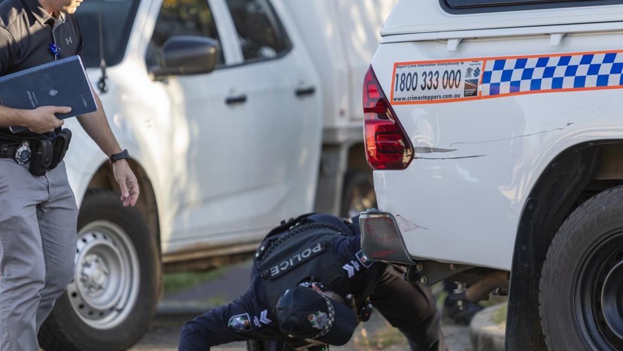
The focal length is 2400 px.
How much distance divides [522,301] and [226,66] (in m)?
6.60

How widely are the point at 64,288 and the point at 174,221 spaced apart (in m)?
5.33

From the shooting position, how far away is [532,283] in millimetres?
8694

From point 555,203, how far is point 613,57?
2.82 ft

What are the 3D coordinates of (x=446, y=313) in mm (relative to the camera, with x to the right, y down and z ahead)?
(847, 864, 15004)

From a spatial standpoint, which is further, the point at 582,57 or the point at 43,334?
the point at 43,334

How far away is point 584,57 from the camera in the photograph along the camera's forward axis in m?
8.12

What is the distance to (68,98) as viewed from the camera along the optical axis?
28.2 ft

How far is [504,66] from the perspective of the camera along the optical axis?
8542mm

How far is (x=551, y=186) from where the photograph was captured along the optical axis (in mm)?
8548

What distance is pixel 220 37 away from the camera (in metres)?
15.3

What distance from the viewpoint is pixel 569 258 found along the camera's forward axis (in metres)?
8.29

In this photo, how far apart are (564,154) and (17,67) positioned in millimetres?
1993

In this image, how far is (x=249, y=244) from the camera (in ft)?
51.2

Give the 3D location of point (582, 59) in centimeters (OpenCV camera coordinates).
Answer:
(92, -39, 813)

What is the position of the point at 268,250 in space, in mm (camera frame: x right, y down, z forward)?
(-190, 331, 10647)

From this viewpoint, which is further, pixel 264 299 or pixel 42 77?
pixel 264 299

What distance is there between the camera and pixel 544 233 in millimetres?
8680

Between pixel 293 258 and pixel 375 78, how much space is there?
4.23ft

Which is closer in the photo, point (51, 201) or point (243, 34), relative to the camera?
point (51, 201)

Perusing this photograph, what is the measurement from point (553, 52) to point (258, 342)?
2929mm

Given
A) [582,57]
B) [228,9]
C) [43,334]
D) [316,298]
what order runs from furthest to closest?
[228,9] → [43,334] → [316,298] → [582,57]

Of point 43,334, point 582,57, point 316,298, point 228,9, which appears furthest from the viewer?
point 228,9
